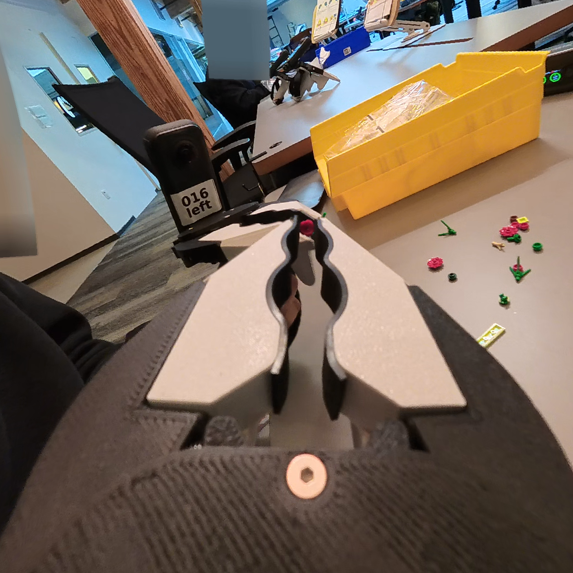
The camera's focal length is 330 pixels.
The segment joining the surface at (443,393) and the surface at (342,358) has a length of 21 mm.
The segment joining the surface at (253,317) and the surface at (514,7) has a length of 6217 mm.
The segment joining the surface at (66,327) and the surface at (316,296) has a length of 284 mm.
Looking through the camera, the surface at (443,393) is about 67 mm away.
Of the surface at (66,327) and the surface at (514,7), the camera is closer to the surface at (66,327).
The camera sees the surface at (7,283) at a depth of 362 mm.
